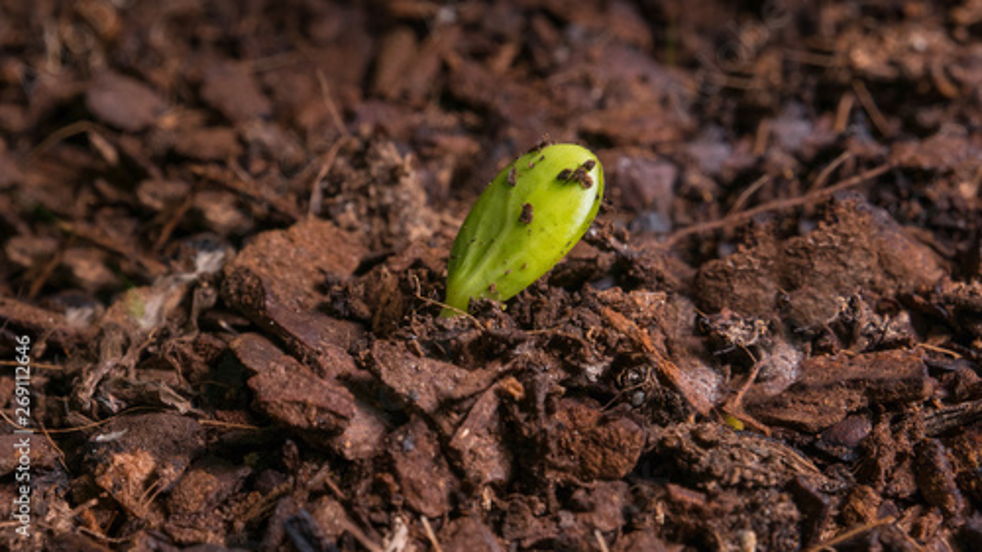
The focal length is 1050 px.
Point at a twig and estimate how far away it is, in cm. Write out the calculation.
Pixel: (774, 207)
Edge pixels: (662, 242), (892, 167)
Apparent span = sqrt((892 - 662)**2 + (242 - 167)**2) = 242 px
Physical span ~ 2.9 cm
Depth = focal length * physical span / apparent span = 1050 * 2.9 / 242 = 12.6 cm
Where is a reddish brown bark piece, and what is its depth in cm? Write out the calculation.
Pixel: (819, 268)
Edge pixels: (698, 293), (926, 246)
Apparent span = sqrt((926 - 698)**2 + (293 - 246)**2) = 233 px
Physical span ~ 2.5 cm
Depth = focal length * physical span / apparent span = 1050 * 2.5 / 233 = 11.3 cm
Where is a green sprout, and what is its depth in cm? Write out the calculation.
Pixel: (523, 224)
Edge pixels: (440, 315), (590, 152)
Apparent span = sqrt((590 - 440)**2 + (315 - 152)**2) = 222 px
Physical span ~ 2.1 cm
Depth = focal length * physical span / apparent span = 1050 * 2.1 / 222 = 9.9 cm
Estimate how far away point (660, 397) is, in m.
0.10
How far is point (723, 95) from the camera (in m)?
0.16
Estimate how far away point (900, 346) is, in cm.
10.5
